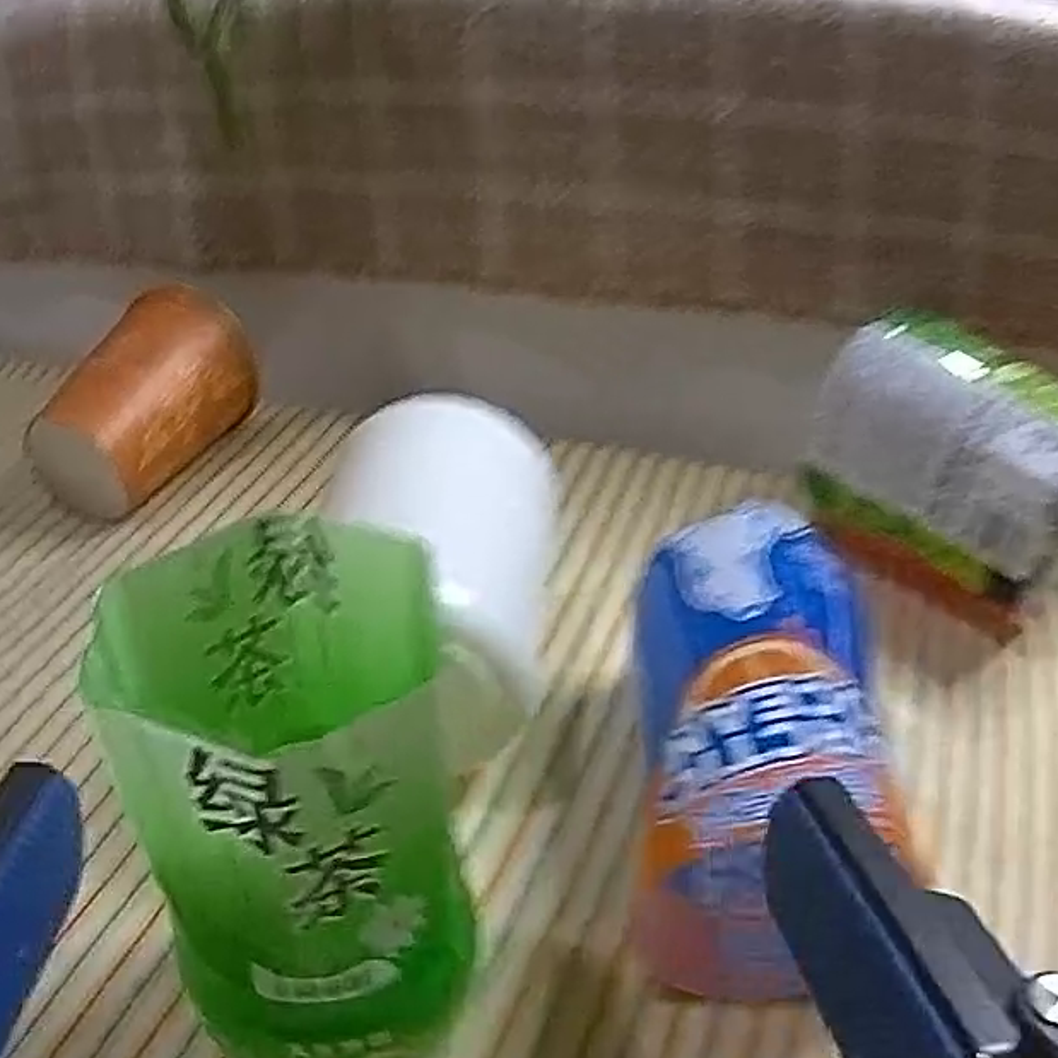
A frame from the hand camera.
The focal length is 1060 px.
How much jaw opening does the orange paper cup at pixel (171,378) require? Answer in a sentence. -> A grasp on the orange paper cup at pixel (171,378) requires a jaw opening of about 6.1 cm.
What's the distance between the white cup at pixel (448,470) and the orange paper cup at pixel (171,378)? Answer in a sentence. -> The vector from the white cup at pixel (448,470) to the orange paper cup at pixel (171,378) has a length of 16.6 cm.
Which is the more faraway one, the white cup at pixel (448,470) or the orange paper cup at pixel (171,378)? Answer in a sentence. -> Of the two, the white cup at pixel (448,470) and the orange paper cup at pixel (171,378), the farther is the orange paper cup.
